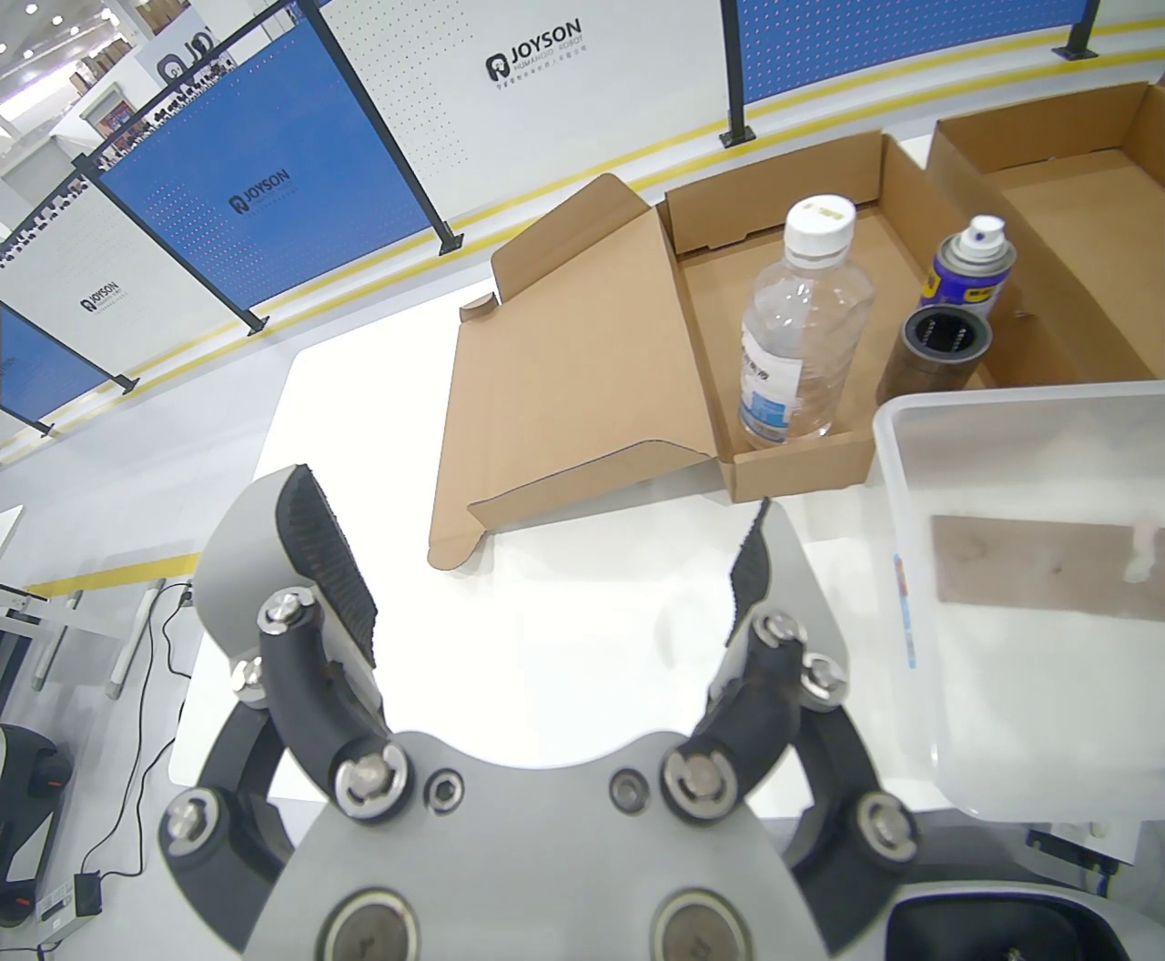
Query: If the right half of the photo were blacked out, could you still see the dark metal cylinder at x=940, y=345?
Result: no
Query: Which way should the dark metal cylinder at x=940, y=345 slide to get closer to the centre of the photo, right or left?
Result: left
